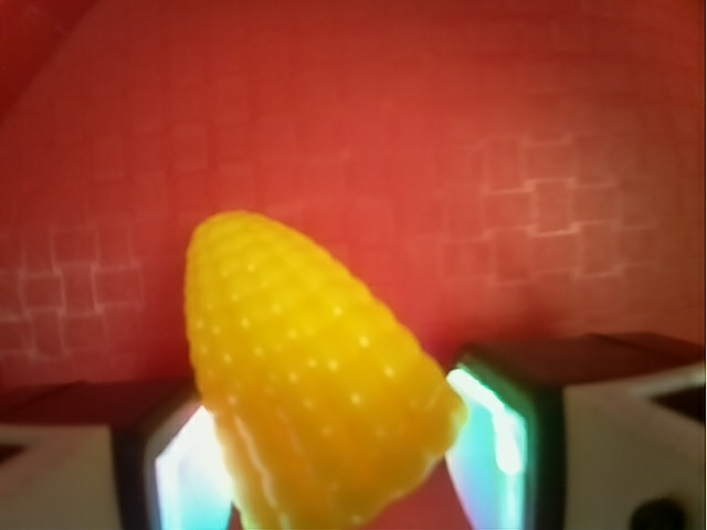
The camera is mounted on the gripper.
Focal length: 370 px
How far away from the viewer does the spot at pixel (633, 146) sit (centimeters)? Roughly 8.0 cm
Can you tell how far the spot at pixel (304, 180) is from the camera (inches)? Roughly 3.3 in
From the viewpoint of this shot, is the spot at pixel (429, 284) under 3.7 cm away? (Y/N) N
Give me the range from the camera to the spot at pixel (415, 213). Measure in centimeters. Roughly 8.3 cm
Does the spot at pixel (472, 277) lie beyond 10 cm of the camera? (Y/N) N
